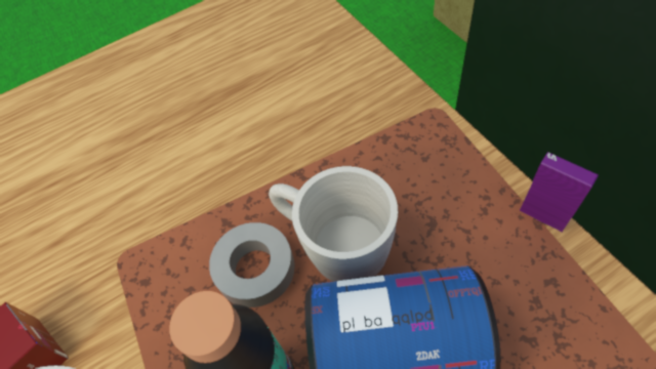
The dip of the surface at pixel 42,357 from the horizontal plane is 90 degrees.
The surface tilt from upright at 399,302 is 78 degrees.
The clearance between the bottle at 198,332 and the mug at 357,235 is 5.8 centimetres.
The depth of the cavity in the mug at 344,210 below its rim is 5.7 centimetres.
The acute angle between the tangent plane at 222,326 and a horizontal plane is 0 degrees.
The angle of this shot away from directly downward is 33 degrees.
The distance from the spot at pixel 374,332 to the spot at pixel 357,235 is 11.8 centimetres.
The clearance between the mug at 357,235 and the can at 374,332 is 0.8 centimetres.
